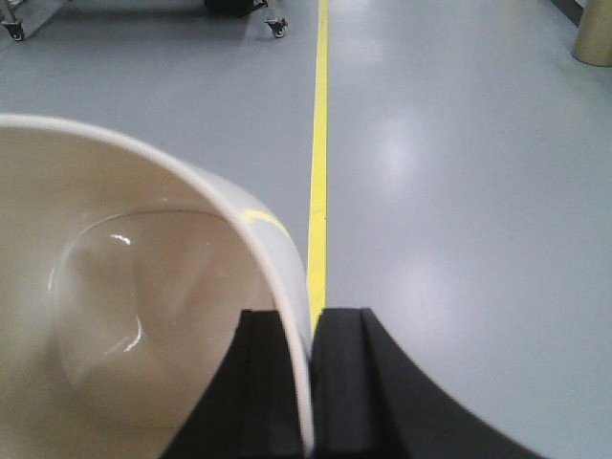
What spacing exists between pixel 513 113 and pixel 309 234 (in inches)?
43.20

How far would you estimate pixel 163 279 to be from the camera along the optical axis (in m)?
0.20

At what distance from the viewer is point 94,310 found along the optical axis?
19.4cm

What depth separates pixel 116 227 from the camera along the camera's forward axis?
0.613 ft

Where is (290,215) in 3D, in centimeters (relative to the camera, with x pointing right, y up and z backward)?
(-5.2, -0.8, -155.3)

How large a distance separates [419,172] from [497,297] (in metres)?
0.57

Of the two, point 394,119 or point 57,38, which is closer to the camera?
point 394,119

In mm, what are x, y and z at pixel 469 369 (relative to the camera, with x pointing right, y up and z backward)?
(391, -376, -1148)

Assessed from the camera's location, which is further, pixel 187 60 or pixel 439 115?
pixel 187 60

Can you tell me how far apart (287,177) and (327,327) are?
1.60m

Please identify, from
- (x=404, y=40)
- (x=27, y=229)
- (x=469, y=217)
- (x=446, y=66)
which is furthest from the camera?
(x=404, y=40)

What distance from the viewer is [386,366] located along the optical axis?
0.09m

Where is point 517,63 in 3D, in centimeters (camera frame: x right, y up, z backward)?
(102.3, 72.5, -231.5)

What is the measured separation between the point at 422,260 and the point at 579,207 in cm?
58.4

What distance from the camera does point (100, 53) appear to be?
8.021 feet

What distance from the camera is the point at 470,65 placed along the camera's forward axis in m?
2.32

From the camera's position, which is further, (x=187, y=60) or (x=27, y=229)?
(x=187, y=60)

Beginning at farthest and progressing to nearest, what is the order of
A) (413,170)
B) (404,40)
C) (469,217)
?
(404,40)
(413,170)
(469,217)

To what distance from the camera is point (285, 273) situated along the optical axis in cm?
11.7

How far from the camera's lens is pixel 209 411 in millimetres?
82

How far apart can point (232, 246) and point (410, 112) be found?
6.320 ft

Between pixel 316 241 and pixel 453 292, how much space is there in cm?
42.6

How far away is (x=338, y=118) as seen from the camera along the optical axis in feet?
6.51
